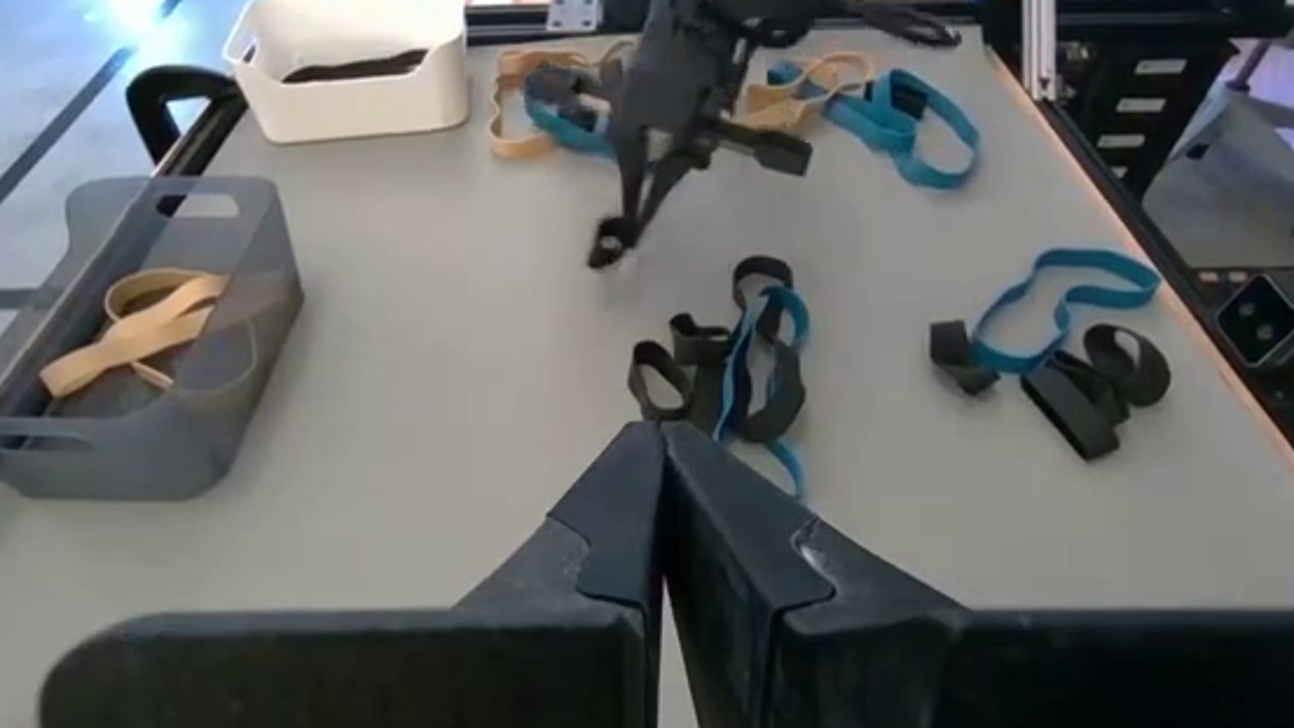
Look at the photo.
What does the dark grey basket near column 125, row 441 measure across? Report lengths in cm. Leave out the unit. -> 21.4
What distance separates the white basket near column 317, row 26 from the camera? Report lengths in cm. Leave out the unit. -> 72.1
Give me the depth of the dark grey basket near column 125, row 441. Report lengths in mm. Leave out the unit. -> 363
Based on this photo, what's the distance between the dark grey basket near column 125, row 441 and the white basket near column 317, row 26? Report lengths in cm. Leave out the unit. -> 49.6
